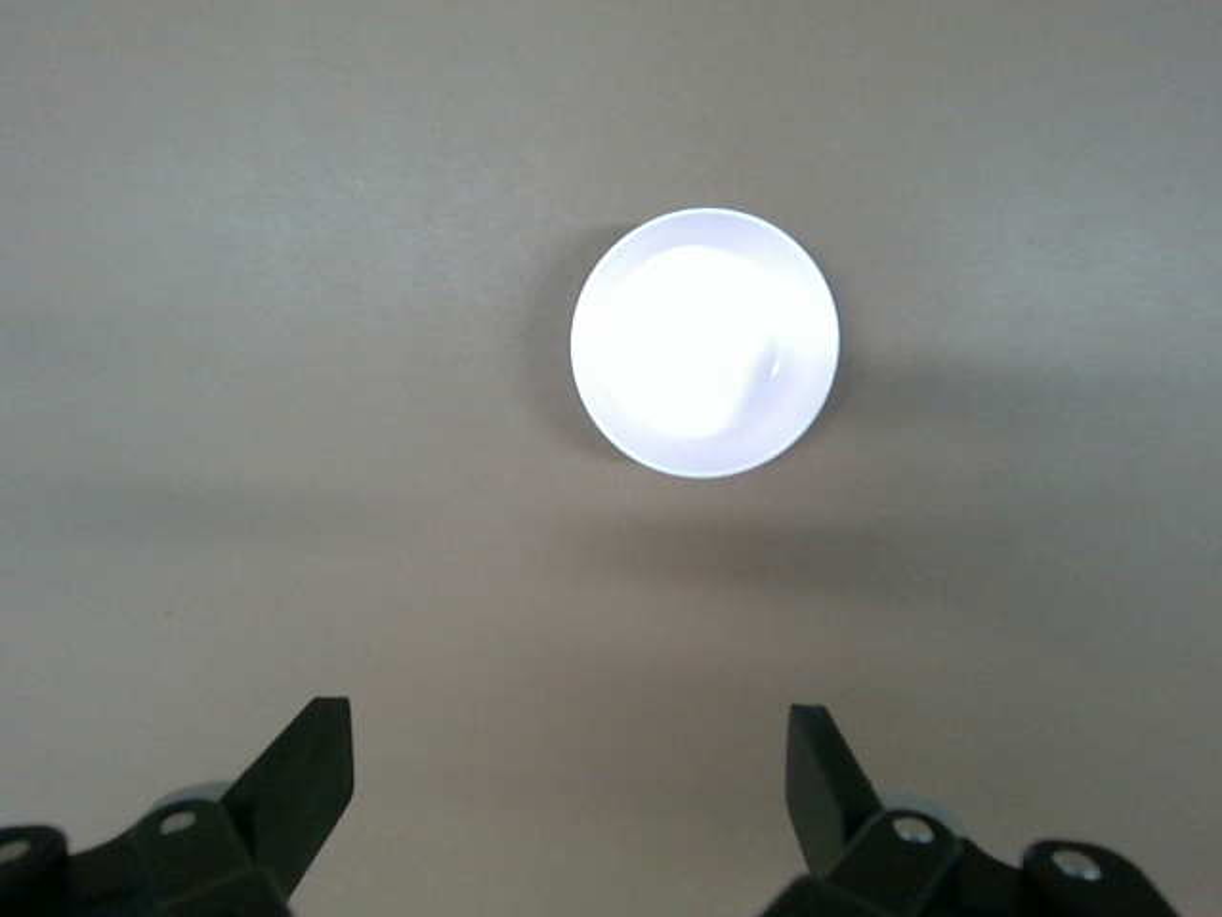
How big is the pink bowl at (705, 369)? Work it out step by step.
Actual size ≈ 12.5 cm
Opposite edges: (705, 209), (705, 478)
Size in pixels = 478 - 209 = 269 px
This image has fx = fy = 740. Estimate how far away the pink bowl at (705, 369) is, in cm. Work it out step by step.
Depth = focal length · actual size / size in pixels = 740 · 12.5 / 269 = 34.4 cm
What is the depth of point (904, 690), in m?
0.41
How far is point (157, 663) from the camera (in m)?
0.41
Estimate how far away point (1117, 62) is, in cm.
34.7
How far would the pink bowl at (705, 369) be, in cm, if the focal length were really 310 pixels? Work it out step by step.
Depth = focal length · actual size / size in pixels = 310 · 12.5 / 269 = 14.4 cm
